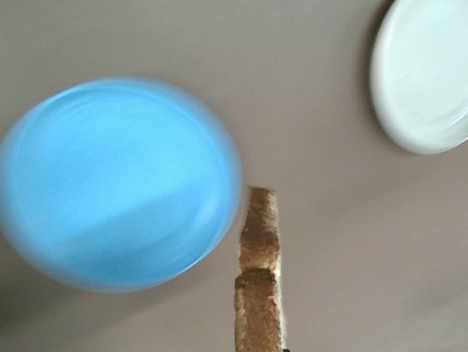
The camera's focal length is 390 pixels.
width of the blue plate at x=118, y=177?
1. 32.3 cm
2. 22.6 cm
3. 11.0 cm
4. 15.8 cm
2
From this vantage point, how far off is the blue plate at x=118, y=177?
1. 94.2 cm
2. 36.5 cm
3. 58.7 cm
2
